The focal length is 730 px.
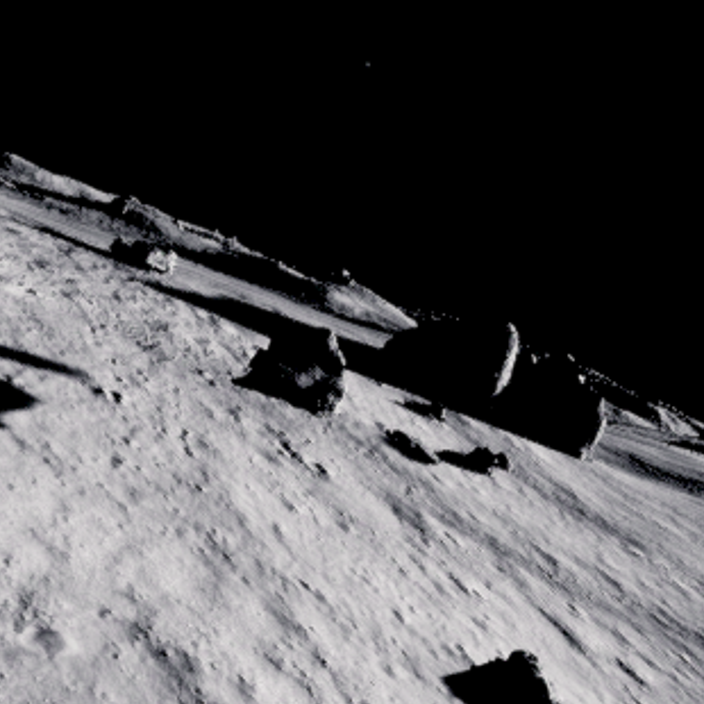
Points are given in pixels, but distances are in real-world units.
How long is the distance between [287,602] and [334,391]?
23.4 feet

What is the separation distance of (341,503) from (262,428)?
14.5ft

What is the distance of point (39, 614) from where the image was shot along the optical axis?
9994 millimetres

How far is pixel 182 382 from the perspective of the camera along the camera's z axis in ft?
79.3

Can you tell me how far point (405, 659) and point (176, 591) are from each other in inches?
175

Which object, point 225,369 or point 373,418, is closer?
point 225,369

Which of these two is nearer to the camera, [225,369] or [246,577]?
[246,577]

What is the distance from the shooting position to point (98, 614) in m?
10.5

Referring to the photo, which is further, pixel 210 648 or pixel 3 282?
pixel 3 282

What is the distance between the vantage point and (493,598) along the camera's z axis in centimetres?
1871

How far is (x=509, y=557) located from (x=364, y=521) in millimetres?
6462

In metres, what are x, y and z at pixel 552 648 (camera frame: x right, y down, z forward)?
(5.10, 7.61, 17.09)

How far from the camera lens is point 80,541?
12274 millimetres

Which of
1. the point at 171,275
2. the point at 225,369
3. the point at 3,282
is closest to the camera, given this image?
the point at 3,282

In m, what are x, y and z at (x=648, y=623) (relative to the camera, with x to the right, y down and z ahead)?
(10.51, 9.63, 23.34)

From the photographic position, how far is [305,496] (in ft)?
63.8

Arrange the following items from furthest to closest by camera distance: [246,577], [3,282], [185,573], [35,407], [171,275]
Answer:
[171,275] → [3,282] → [35,407] → [246,577] → [185,573]

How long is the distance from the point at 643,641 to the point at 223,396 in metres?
15.9

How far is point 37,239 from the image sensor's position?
3447 centimetres

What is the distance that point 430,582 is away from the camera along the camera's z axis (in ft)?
58.1

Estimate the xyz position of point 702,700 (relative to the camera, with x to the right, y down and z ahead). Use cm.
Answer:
(998, 993, 1805)

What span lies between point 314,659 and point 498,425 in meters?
40.1

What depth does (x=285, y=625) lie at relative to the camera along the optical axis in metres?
12.5
